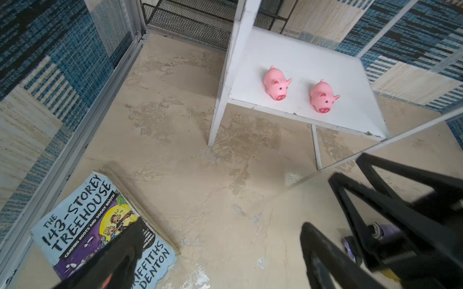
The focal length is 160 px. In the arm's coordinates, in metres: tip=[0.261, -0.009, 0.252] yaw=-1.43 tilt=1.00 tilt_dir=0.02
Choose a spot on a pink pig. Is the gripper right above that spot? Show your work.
Pink pig: at (275, 82)
Where the gripper would land: (196, 237)
Gap right in the image ~ 0.090 m
Gap up in the image ~ 0.181 m
Image right, in the arm's axes = (cos(yaw), sin(yaw)) = (cos(-1.43), sin(-1.43)) = (0.140, -0.990)
Image up, in the arm's axes = (-sin(yaw), cos(yaw)) = (0.990, 0.140)
Move = gap right * image right + gap up * image up = 0.090 * (0.140, -0.990) + 0.181 * (0.990, 0.140) = (0.192, -0.064) m
Goal = tip + move = (0.261, -0.009) + (0.192, -0.064) = (0.453, -0.073) m
Length of the move = sqrt(0.192**2 + (-0.064)**2) = 0.202 m
Lined up (within 0.02 m)? 0.202 >= 0.02, so no
